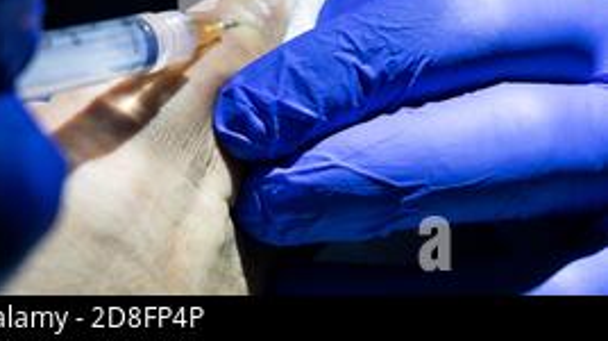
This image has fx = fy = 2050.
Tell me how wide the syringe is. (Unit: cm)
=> 0.8 cm
